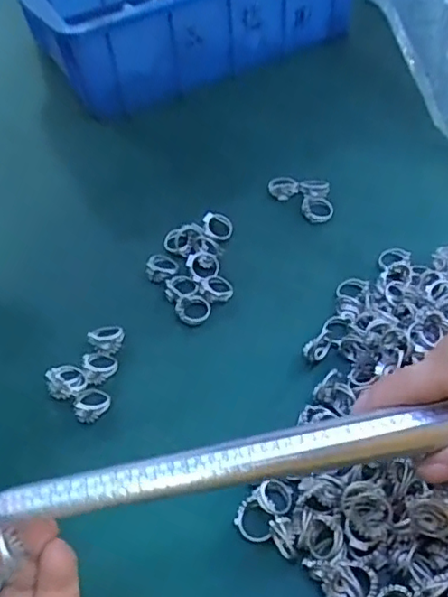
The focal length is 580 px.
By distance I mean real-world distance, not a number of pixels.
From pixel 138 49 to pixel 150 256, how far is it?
20.2cm

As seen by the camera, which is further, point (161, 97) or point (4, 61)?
point (4, 61)

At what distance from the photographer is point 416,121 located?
1.603 ft

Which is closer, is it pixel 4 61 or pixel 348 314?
pixel 348 314

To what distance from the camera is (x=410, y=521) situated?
26.0 centimetres

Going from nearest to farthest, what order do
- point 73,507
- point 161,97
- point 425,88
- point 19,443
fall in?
point 73,507 < point 19,443 < point 425,88 < point 161,97

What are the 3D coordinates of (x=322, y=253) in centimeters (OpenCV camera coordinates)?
(7.2, -3.2, 42.7)

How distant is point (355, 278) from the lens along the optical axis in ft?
1.309

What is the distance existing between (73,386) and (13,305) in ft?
0.306

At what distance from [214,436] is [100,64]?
33.1 centimetres

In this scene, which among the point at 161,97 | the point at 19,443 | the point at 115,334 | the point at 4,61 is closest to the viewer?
the point at 19,443

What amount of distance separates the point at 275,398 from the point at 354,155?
0.786 ft

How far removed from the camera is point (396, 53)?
50.9cm

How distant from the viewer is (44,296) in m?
0.430

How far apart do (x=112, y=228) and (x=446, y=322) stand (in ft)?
0.869

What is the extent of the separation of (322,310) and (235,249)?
0.083 m

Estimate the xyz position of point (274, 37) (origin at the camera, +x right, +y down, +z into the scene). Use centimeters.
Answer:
(5.0, -24.3, 58.4)

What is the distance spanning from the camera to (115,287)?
42.7 cm

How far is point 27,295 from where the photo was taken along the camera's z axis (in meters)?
0.431

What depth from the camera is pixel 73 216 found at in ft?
1.599

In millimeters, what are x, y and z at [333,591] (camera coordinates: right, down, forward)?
(54, 144, 267)

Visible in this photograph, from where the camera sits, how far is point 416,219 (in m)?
0.430

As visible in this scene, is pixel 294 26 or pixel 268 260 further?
pixel 294 26
